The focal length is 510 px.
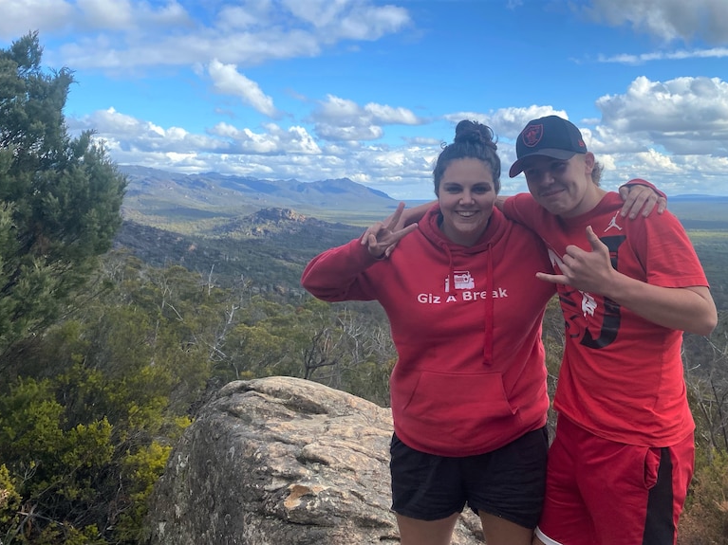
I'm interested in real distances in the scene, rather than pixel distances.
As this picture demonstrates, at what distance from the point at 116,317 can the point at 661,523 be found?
29.6 ft

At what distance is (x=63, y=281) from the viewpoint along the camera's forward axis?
8.85 metres

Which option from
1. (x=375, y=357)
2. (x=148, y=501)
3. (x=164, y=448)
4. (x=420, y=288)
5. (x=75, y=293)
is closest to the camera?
(x=420, y=288)

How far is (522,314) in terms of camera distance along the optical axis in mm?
2078

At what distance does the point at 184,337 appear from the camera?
17.6 meters

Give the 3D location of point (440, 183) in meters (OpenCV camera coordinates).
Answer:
(0.32, -0.38, 2.13)

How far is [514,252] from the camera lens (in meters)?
2.14

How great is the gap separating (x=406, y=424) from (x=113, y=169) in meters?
9.57

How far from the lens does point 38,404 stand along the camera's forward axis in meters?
6.61

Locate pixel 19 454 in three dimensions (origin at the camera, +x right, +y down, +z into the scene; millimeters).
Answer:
(-4228, 2238, 6316)

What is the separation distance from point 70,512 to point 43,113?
6.88m

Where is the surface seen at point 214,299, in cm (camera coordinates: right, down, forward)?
(-635, 114, 2183)

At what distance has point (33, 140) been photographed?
9120mm

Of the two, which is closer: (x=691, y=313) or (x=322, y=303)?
(x=691, y=313)

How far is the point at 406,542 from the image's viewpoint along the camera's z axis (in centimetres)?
226

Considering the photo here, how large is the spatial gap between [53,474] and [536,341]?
6.60 meters

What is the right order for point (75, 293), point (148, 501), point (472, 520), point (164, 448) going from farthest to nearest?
1. point (75, 293)
2. point (164, 448)
3. point (148, 501)
4. point (472, 520)

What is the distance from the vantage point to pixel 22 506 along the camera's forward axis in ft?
19.2

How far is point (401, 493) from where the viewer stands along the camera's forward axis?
2220 mm

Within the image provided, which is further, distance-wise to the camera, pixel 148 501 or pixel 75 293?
pixel 75 293

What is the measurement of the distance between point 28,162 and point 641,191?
10.1m

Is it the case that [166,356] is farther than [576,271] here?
Yes

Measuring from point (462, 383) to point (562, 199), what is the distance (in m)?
0.84
